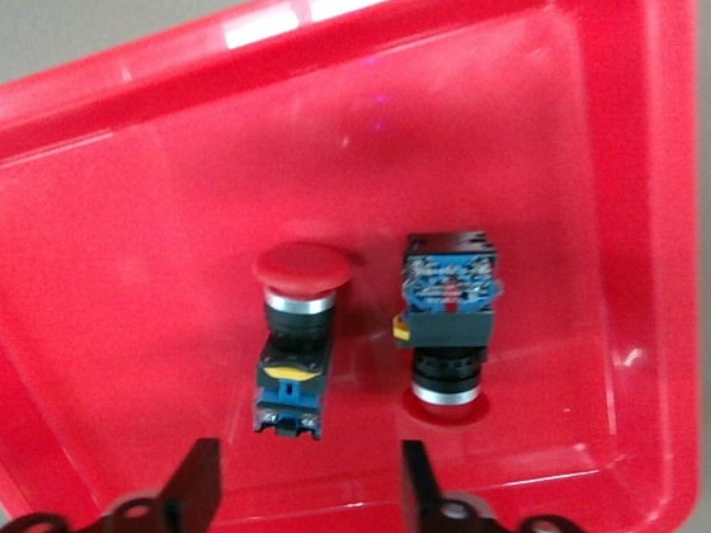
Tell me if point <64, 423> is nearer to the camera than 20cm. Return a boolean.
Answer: false
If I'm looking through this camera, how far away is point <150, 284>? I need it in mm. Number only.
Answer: 223
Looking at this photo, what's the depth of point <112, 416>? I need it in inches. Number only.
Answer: 9.9
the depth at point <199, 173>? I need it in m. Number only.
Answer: 0.203
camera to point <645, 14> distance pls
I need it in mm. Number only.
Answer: 153
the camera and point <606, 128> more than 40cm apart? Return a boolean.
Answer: false
